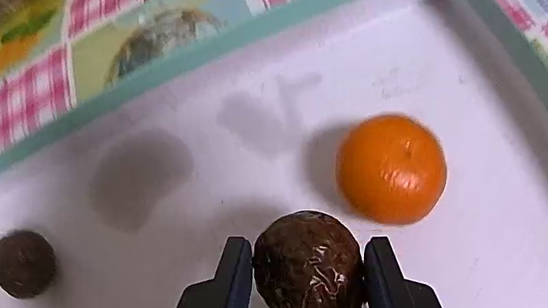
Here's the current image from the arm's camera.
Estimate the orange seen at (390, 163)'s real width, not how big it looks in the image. approximately 3.7 centimetres
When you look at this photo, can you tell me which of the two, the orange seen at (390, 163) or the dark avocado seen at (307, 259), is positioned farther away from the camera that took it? the orange
